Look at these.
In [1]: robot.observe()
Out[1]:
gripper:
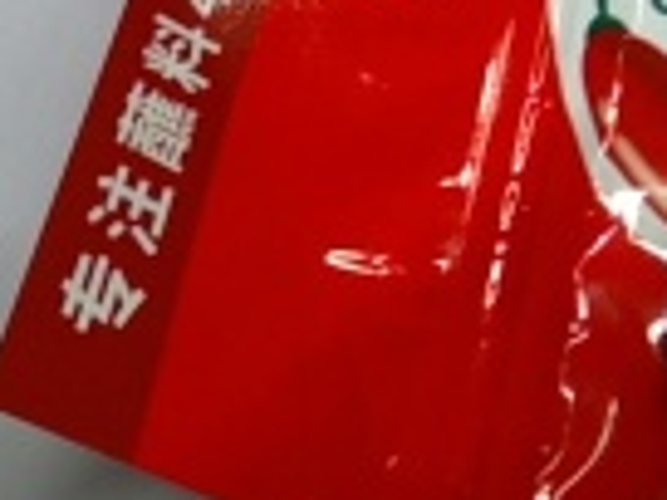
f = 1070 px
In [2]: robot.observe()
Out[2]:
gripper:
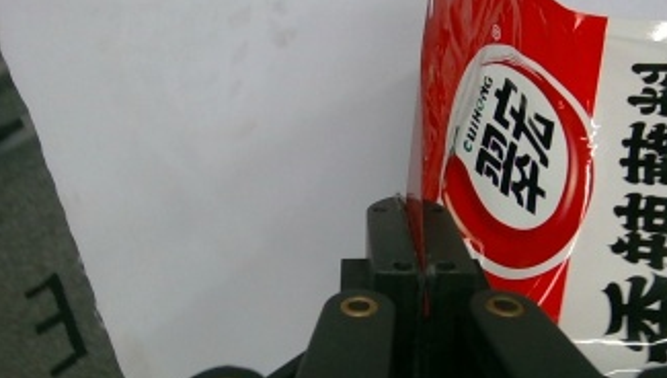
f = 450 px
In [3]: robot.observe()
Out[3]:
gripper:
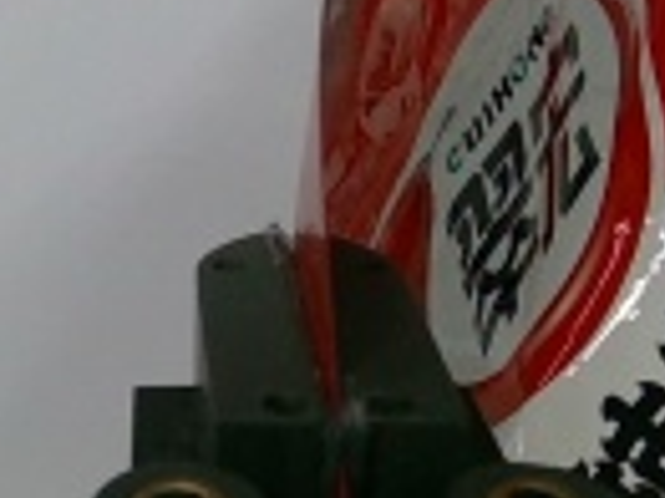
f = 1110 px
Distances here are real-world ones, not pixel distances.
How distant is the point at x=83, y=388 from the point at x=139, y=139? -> 7.6 cm.
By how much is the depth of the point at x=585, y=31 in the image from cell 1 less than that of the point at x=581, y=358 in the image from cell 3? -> 5.0 cm.
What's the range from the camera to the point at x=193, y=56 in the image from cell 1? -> 10.4 cm.
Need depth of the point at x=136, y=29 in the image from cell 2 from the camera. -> 23.2 cm.
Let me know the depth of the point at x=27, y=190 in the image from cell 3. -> 30.0 cm.
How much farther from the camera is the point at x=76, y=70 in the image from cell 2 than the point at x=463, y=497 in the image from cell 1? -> 11.9 cm.
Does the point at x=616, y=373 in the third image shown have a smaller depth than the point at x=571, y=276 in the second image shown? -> No.
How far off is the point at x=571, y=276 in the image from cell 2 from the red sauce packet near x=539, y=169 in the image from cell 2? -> 3.7 cm.
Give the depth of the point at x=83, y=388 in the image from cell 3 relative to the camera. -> 26.3 cm.
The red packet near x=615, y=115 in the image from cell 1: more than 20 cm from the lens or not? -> No.
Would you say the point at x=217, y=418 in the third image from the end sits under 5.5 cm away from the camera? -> No.
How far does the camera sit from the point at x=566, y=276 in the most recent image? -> 17.1 cm.
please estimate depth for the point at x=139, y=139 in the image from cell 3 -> 30.3 cm.
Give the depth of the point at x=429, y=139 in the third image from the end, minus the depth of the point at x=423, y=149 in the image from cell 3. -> -3.4 cm.
